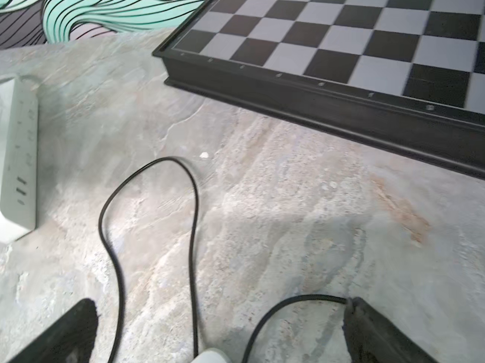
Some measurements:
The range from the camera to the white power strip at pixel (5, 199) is 0.23m.
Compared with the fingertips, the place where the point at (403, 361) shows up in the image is lower.
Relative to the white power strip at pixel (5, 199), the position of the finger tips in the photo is lower.
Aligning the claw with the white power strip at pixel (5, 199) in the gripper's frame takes 0.19m left and 0.04m down.
